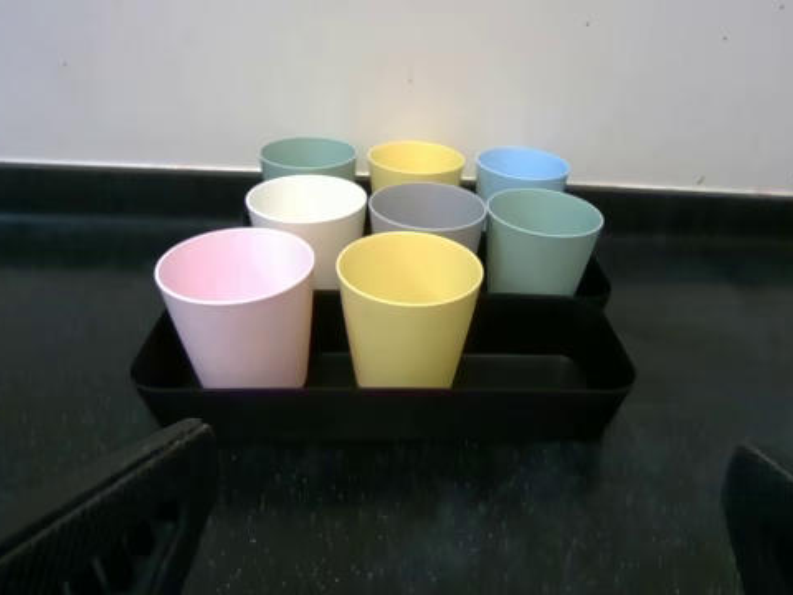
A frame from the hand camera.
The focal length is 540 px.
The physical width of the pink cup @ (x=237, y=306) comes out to 6 cm.
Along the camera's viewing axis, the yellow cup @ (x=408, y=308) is 24 cm out.
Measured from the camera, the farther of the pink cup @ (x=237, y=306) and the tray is the tray.
